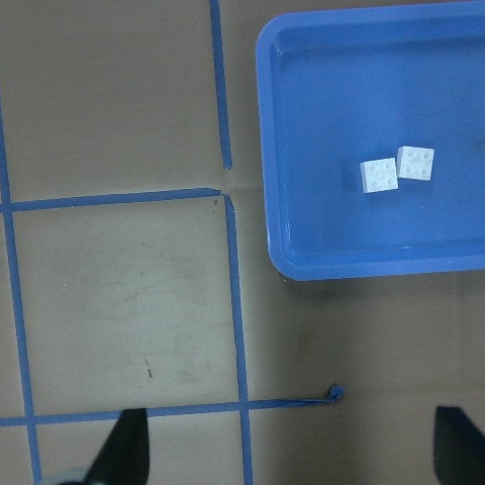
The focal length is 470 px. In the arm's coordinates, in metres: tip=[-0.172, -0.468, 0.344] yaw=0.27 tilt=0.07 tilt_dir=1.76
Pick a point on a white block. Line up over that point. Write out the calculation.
White block: pixel (379, 172)
Going straight down, the gripper lands at: (269, 282)
Offset right in the image ≈ 0.114 m
Offset up in the image ≈ 0.116 m
Image right, in the arm's axes = (cos(yaw), sin(yaw)) = (cos(0.27), sin(0.27)) = (0.964, 0.267)
Image up, in the arm's axes = (-sin(yaw), cos(yaw)) = (-0.267, 0.964)
Move = offset right * image right + offset up * image up = 0.114 * (0.964, 0.267) + 0.116 * (-0.267, 0.964) = (0.079, 0.142) m
New position = tip + move = (-0.172, -0.468) + (0.079, 0.142) = (-0.093, -0.326) m
Distance to move = sqrt(0.079^2 + 0.142^2) = 0.162 m
Lined up already (within 0.02 m)? 0.162 >= 0.02, so no
